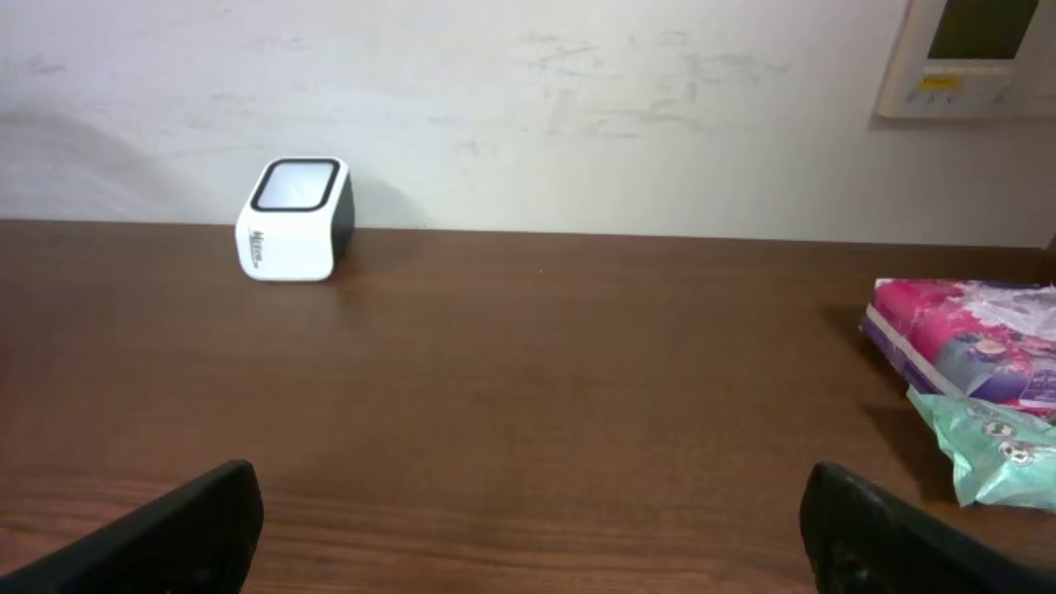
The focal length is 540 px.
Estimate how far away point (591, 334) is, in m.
0.453
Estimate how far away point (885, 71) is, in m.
0.532
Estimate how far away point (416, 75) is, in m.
0.572
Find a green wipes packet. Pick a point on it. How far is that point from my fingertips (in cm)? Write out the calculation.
Where the fingertips would meet: pixel (522, 491), depth ≈ 9.5 cm
Green wipes packet: pixel (995, 439), depth ≈ 28.4 cm
Ahead = object depth - fingertip depth = 28.4 - 9.5 = 18.9 cm
Right of the fingertips ≈ 25.3 cm
Down from the fingertips ≈ 4.3 cm
Distance = √(ahead² + right² + down²) = √(18.9² + 25.3² + 4.3²) = 31.9 cm
